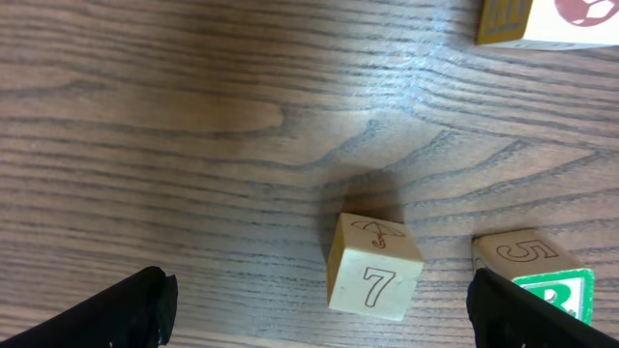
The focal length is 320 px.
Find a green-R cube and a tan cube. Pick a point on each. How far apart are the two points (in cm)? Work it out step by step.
Green-R cube: at (539, 274), depth ≈ 11.4 cm
Tan cube: at (376, 266), depth ≈ 11.4 cm
Gap in the image plane ≈ 6.0 cm
Depth gap = 11.4 − 11.4 = 0.0 cm
Straight-line distance = √(gap in the image plane² + depth gap²) = √(6.0² + 0.0²) = 6.0 cm
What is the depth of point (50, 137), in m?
0.14
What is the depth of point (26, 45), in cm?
12.3
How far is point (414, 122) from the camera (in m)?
0.13
